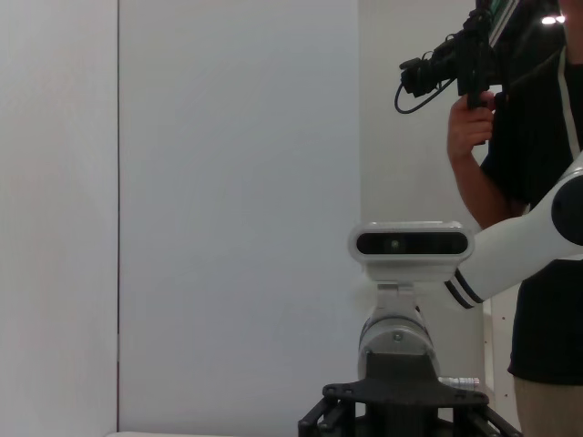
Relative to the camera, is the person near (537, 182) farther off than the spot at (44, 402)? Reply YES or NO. YES.
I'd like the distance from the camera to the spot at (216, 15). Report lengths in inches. 34.7 in.
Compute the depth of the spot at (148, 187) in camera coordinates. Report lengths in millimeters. 876 mm.
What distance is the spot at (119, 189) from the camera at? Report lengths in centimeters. 87.7 cm.
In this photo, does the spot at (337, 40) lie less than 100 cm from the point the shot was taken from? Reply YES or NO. YES.
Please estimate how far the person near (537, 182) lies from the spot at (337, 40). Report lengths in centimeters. 37.7 cm.
